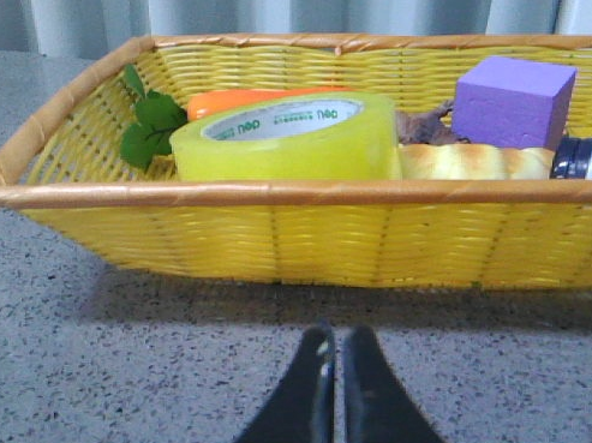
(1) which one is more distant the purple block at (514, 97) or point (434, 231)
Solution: The purple block at (514, 97)
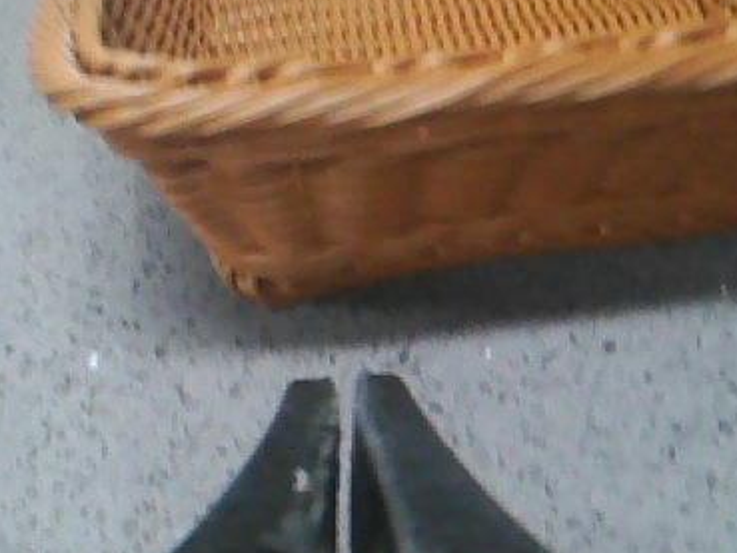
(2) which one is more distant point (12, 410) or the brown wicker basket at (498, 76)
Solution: Point (12, 410)
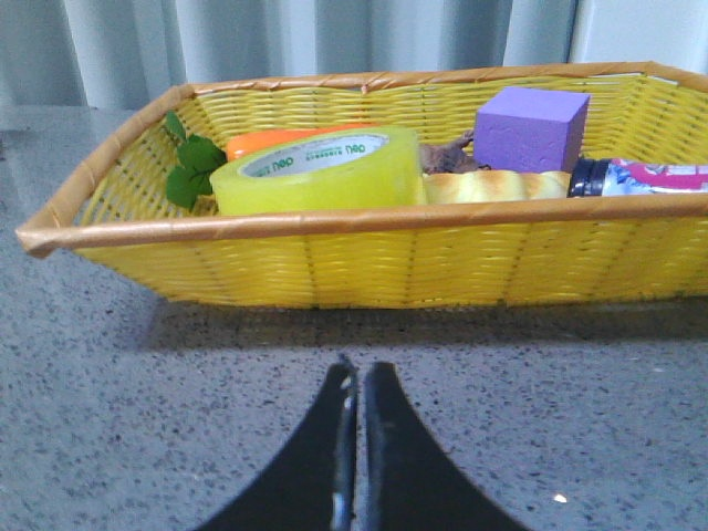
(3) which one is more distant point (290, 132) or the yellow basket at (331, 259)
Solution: Point (290, 132)
